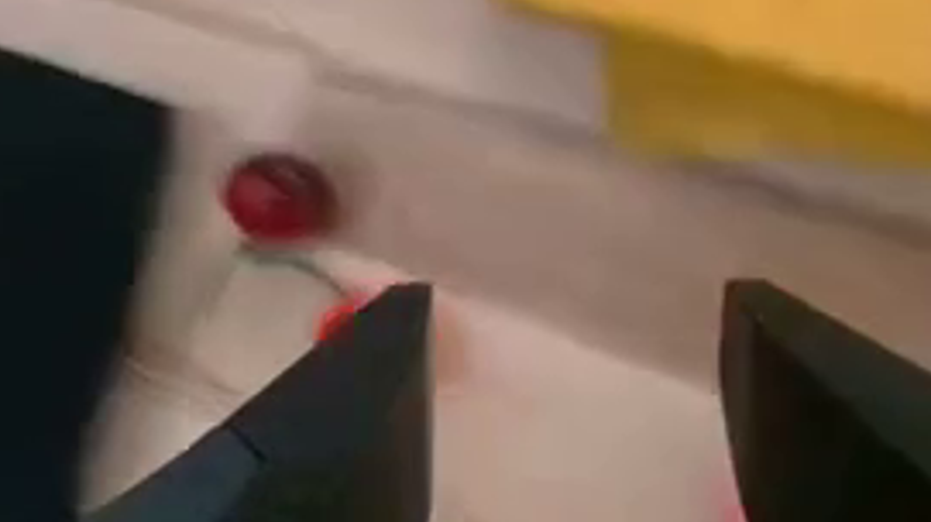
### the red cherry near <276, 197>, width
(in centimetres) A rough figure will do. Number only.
2

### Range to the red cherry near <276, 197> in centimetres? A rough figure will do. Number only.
24

